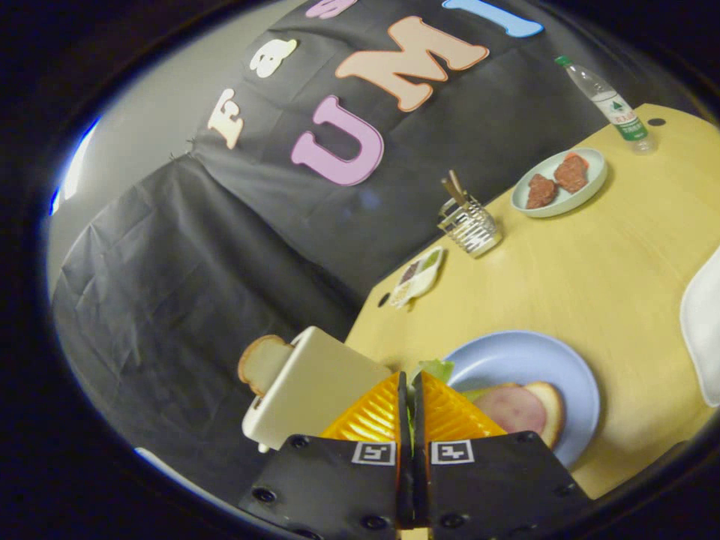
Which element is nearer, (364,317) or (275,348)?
(275,348)

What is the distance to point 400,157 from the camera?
2.194ft

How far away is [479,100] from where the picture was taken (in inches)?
17.60

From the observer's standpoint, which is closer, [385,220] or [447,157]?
[447,157]

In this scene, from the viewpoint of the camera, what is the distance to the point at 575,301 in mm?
175

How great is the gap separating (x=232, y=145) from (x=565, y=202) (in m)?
1.217

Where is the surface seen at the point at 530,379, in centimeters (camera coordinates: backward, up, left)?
(-15.2, -10.8, -14.0)

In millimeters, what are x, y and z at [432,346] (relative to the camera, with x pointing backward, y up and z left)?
(-356, -139, -110)

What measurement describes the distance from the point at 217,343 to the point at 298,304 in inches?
14.61

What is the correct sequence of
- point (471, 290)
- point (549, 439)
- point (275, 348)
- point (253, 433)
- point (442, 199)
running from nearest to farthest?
point (549, 439) < point (253, 433) < point (275, 348) < point (471, 290) < point (442, 199)

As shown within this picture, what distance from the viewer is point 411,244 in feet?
2.770

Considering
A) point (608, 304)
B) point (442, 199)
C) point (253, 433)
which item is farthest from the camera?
point (442, 199)

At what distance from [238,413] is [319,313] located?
0.564 meters

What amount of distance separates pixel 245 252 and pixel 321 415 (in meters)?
0.847

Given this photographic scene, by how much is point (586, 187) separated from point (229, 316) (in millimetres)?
1039

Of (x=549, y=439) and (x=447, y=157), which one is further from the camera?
(x=447, y=157)

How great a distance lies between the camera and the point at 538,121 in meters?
0.406

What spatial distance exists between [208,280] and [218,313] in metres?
0.147

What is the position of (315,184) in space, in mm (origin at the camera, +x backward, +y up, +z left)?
(-852, 358, 177)

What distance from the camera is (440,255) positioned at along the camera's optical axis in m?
0.547

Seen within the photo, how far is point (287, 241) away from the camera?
103.7cm

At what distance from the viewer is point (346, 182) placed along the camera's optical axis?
80.2 centimetres

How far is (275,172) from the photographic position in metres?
0.884
